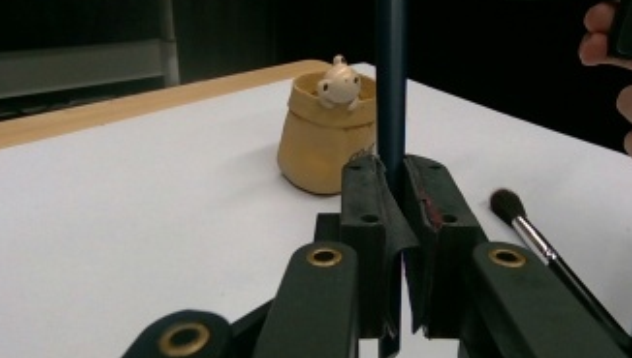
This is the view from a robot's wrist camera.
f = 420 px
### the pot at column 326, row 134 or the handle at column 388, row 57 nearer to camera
The handle

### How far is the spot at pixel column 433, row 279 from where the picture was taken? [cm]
7.8 centimeters

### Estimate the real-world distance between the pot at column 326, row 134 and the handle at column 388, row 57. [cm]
22.0 centimeters

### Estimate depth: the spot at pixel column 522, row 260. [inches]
2.7 inches

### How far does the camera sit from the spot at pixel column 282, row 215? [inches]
12.2 inches

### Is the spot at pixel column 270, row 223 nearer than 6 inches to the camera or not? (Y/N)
N

